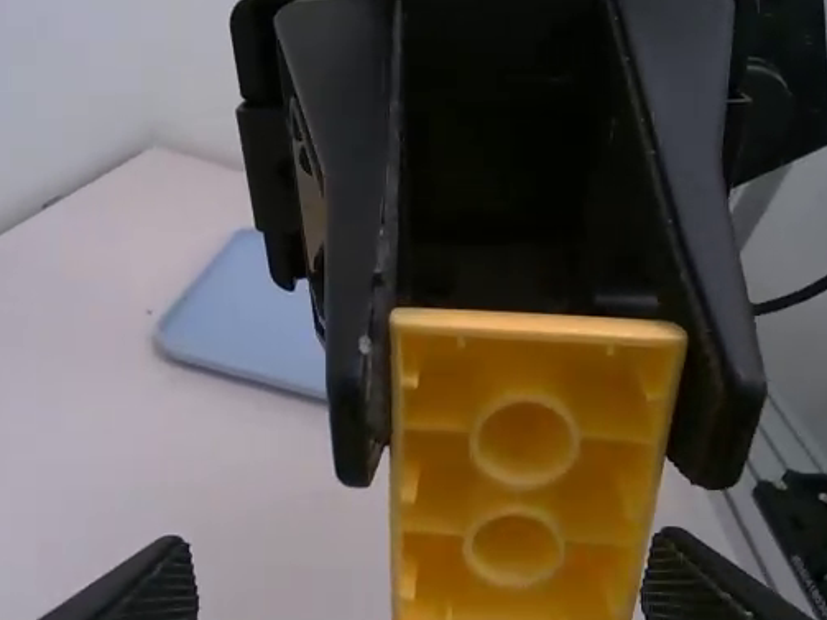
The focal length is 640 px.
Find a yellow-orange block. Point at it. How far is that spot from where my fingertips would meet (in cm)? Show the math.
Where the fingertips would meet: pixel (421, 568), depth ≈ 9.5 cm
Yellow-orange block: pixel (533, 418), depth ≈ 7.3 cm
Ahead = object depth - fingertip depth = 7.3 - 9.5 = -2.2 cm
Right of the fingertips ≈ 1.3 cm
Down from the fingertips ≈ -2.5 cm
Straight-line distance = sqrt(ahead^2 + right^2 + down^2) = sqrt((-2.2)^2 + 1.3^2 + (-2.5)^2) = 3.6 cm
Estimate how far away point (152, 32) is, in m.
0.780
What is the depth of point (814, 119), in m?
0.204
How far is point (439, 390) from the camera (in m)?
0.071
